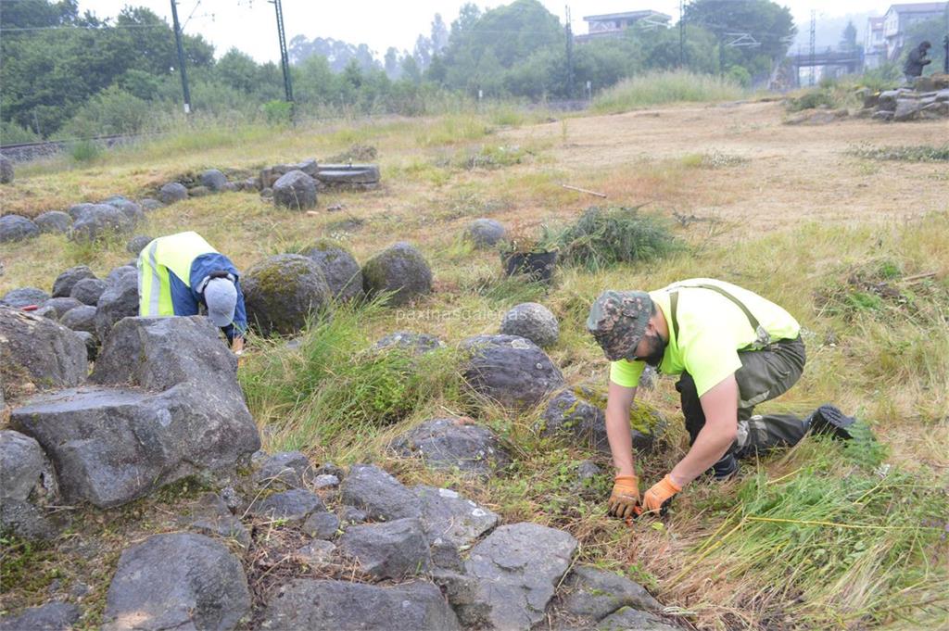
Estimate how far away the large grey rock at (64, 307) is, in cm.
627.0
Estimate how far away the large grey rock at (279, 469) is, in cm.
296.1
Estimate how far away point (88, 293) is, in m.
6.695
